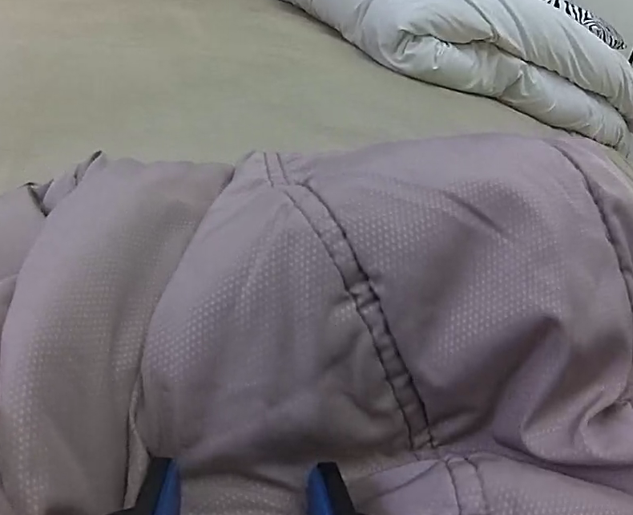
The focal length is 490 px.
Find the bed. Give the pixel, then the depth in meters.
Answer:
(14, 96), 0.354 meters

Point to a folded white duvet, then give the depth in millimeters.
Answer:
[463, 26], 744 millimeters

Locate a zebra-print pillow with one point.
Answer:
(580,18)

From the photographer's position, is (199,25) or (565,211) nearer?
(565,211)

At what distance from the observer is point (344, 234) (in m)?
0.119

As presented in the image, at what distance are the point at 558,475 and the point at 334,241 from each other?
0.274ft

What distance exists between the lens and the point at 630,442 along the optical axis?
0.112m

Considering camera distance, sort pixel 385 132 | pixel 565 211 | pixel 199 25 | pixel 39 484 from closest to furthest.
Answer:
pixel 39 484, pixel 565 211, pixel 385 132, pixel 199 25

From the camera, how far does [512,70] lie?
82.5 centimetres

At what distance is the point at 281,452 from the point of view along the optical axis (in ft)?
0.355

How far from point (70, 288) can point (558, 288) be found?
0.123m

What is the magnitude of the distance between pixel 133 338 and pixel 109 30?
2.095ft

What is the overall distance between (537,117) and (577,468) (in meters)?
0.949

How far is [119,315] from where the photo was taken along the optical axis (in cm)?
11.5

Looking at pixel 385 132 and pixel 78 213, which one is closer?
pixel 78 213

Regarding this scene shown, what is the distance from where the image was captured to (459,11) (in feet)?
2.415

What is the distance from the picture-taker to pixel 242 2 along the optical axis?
3.452ft

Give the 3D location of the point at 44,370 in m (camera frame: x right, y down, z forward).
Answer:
(-0.062, 0.024, 0.098)

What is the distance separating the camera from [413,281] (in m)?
0.114

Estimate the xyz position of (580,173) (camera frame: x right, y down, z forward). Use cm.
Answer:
(8.4, -2.9, 13.8)
